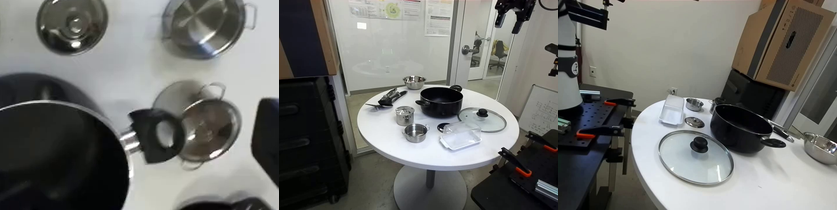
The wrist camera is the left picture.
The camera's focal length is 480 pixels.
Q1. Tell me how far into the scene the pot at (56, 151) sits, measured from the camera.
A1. Roughly 26.1 in.

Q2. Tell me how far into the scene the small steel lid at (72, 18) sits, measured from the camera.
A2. Roughly 22.5 in.

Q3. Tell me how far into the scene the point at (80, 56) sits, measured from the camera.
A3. Roughly 24.3 in.

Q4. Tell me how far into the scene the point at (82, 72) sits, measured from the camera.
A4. Roughly 24.7 in.

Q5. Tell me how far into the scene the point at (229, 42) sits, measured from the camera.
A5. Roughly 23.6 in.

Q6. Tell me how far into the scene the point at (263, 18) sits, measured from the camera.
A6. Roughly 26.3 in.

